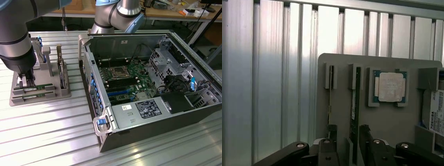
**So how far away from us is the grey holder at (390, 123) in this picture?**
approx. 9.6 inches

**What's the range from the camera to the square silver processor at (390, 86)?**
approx. 8.9 inches

**I want to know how far the spot at pixel (352, 24) is from the camera.**
approx. 9.3 inches

**What's the range from the camera to the ram at (354, 104)?**
approx. 8.6 inches

